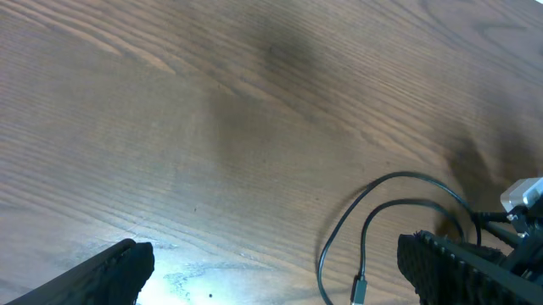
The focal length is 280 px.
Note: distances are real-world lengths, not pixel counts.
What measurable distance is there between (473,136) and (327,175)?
24.2 cm

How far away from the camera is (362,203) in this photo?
0.349 meters

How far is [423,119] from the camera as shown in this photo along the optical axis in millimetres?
387

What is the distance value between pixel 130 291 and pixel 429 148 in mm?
399

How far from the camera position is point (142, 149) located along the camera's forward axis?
0.975ft

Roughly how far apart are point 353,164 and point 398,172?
0.219 ft

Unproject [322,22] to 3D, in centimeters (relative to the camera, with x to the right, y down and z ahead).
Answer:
(6.7, -17.6, 37.0)

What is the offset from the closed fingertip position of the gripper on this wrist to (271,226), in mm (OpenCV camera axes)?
(-1, 52, 223)

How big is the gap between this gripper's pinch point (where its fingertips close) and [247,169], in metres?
0.228

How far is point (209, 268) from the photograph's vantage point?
297mm

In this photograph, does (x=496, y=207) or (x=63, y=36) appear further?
(x=496, y=207)

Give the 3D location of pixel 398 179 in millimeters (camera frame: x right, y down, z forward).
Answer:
(166, 35, 365)

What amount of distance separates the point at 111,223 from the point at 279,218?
0.178 meters

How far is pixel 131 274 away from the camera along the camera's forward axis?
0.090 metres

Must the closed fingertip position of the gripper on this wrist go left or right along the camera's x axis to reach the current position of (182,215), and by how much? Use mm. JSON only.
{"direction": "left", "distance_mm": 97}

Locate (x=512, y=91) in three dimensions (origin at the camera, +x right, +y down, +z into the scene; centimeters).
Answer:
(38.2, -9.7, 43.4)

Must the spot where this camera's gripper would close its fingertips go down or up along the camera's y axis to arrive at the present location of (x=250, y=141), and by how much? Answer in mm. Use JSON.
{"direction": "up", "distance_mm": 48}

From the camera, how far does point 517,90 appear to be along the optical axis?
43.7cm

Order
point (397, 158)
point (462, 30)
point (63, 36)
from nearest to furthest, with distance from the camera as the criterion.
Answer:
point (63, 36) → point (397, 158) → point (462, 30)

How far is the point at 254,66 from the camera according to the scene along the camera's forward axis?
0.340 m

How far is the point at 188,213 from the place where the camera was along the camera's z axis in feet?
0.983

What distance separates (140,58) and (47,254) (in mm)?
222

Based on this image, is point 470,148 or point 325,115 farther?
point 470,148

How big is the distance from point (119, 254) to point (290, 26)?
13.54 inches

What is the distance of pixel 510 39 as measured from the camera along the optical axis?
44.9 cm

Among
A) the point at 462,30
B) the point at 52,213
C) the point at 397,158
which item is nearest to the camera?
the point at 52,213

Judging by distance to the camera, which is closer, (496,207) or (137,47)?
(137,47)
